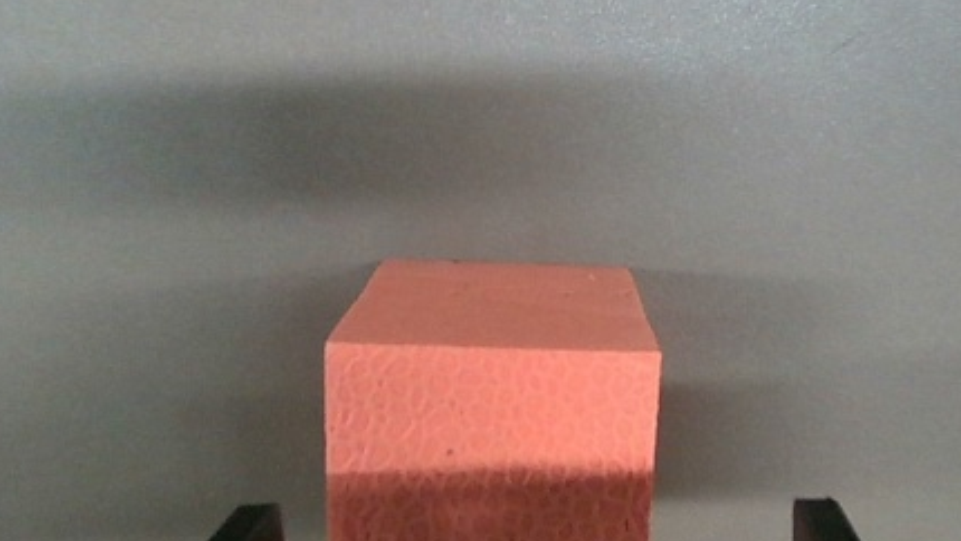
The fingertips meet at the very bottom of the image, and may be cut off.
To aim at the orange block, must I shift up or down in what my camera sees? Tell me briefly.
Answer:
Shift up, then it points at the orange block.
